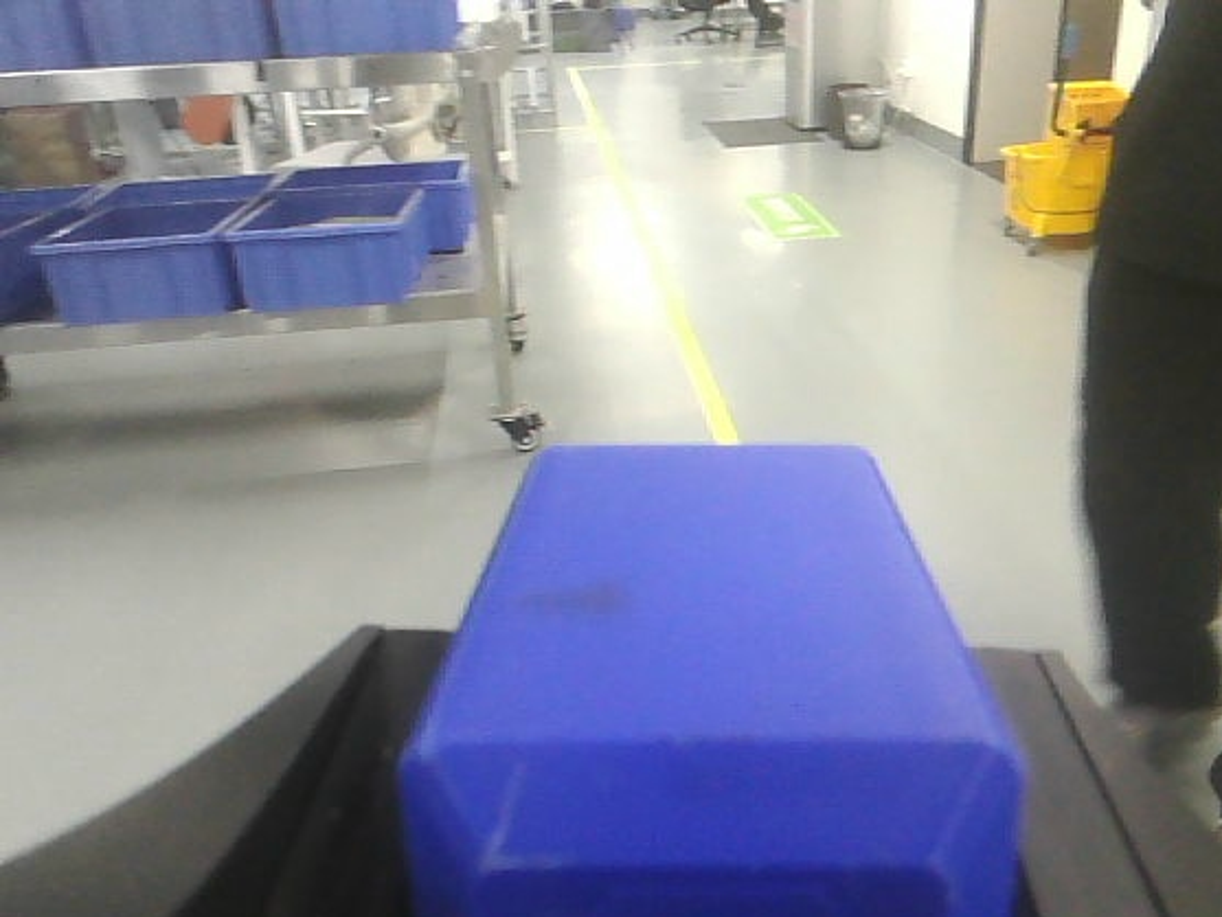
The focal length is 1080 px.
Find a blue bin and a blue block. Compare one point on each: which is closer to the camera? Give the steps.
Blue bin: pixel (134, 264), depth ≈ 212.9 cm
Blue block: pixel (714, 755), depth ≈ 7.2 cm
Comparison: 7.2 < 212.9
Answer: blue block
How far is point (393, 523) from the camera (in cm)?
219.7
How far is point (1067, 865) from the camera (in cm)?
7.8
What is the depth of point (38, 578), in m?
2.072
